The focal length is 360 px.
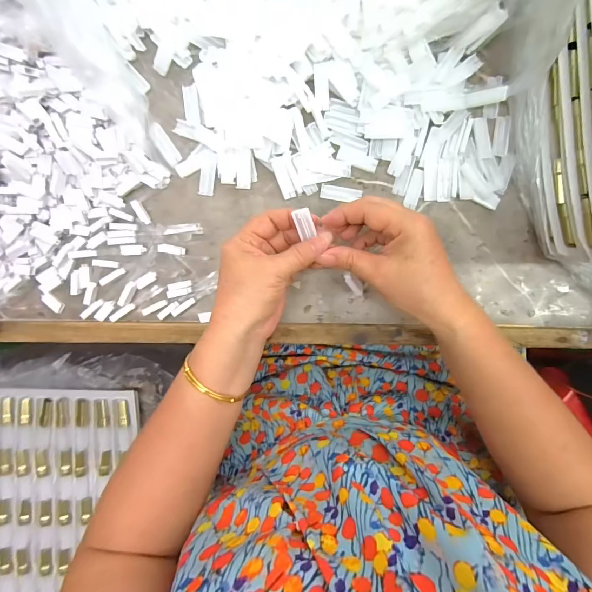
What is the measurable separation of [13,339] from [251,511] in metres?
0.292

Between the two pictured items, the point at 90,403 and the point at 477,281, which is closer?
the point at 477,281

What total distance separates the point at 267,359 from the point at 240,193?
0.651 feet

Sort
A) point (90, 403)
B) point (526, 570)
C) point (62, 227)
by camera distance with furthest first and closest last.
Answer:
point (90, 403) > point (62, 227) > point (526, 570)

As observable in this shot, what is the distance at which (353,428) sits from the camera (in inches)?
13.16

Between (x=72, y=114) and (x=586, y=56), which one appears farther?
(x=72, y=114)

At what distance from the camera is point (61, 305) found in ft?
1.288

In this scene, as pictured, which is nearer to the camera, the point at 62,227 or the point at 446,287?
the point at 446,287

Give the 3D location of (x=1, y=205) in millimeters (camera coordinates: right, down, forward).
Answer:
(-278, -87, 363)

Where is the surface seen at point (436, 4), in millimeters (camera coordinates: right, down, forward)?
(122, -251, 301)

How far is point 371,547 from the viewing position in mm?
203

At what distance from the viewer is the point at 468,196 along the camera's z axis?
346mm

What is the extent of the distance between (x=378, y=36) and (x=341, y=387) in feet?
1.149

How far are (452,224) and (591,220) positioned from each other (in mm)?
115

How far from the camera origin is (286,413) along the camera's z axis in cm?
38.6

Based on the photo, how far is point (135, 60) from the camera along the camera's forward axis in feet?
1.231

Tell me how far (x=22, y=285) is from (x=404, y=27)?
448 millimetres

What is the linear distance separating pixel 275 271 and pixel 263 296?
0.021 metres

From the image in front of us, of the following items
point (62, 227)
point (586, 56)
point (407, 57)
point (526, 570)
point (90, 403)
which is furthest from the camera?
point (90, 403)

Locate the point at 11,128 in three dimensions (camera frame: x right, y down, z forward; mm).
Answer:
(-259, -154, 347)

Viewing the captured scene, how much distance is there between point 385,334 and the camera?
0.346m

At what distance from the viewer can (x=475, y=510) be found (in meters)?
0.244

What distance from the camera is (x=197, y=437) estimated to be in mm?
295
